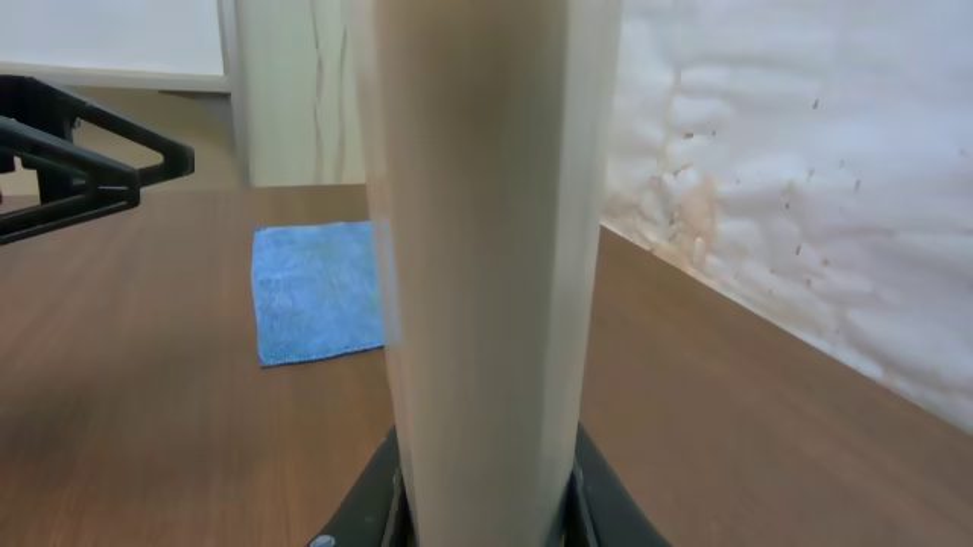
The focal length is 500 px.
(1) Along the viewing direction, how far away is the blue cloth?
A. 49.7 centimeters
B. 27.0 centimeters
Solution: A.
